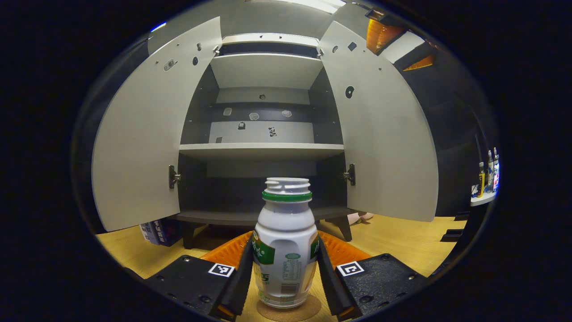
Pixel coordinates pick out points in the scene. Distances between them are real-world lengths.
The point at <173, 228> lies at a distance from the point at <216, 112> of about 62 centimeters.
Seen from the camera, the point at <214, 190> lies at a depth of 57 centimeters.
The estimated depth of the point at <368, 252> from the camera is 29 centimeters.
